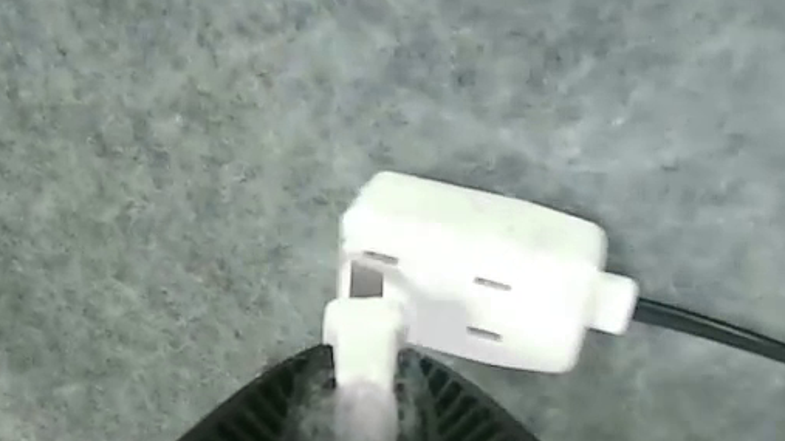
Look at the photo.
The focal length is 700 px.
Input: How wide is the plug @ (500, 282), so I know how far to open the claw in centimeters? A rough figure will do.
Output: roughly 3 cm
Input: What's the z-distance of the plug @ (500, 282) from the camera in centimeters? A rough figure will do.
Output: roughly 14 cm
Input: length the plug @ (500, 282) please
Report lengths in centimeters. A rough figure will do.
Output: roughly 6 cm
